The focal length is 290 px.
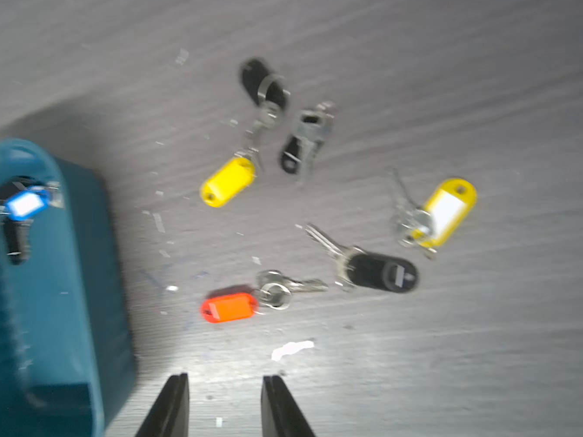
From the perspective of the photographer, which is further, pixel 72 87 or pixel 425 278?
pixel 72 87

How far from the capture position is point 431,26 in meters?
0.230

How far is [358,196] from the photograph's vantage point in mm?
236

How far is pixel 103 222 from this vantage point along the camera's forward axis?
22.9cm

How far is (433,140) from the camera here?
0.231 meters

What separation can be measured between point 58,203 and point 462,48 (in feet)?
1.176

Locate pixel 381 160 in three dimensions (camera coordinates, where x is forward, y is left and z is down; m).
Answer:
(0.235, -0.063, -0.040)

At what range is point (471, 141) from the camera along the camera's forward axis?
0.230 metres

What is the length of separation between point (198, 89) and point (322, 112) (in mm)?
108

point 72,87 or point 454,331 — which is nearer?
point 454,331

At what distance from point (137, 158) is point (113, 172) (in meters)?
0.029

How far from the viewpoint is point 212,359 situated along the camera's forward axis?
0.820 ft

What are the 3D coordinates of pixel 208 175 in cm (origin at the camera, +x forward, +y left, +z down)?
(24.6, 7.4, -3.5)

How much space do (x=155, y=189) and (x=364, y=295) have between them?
19.7cm

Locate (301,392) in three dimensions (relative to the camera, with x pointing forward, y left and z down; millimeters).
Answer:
(244, -6, 133)

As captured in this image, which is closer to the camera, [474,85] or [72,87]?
[474,85]

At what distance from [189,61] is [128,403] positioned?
12.08 inches

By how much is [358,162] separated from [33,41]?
13.65 inches

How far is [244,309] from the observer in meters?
0.239

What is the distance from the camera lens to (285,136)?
0.787 feet

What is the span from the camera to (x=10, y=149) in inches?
7.53
